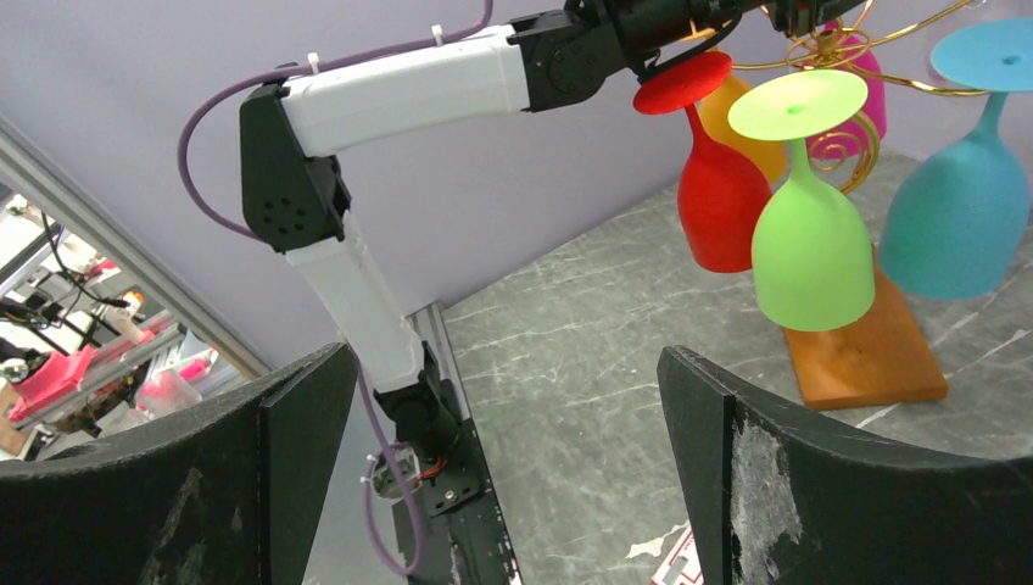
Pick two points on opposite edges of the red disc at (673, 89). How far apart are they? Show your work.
True size ≈ 7.4 cm
Opposite edges: (636, 108), (731, 61)
Apparent size = sqrt((731 - 636)^2 + (108 - 61)^2) = 106 px
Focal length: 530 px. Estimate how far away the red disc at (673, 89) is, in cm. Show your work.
Depth = focal length * true size / apparent size = 530 * 7.4 / 106 = 37.0 cm
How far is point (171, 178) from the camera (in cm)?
68.2
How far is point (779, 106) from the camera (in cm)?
32.3
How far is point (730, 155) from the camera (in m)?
0.434
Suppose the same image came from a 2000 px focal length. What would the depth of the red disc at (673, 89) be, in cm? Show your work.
Depth = focal length * true size / apparent size = 2000 * 7.4 / 106 = 139.6 cm
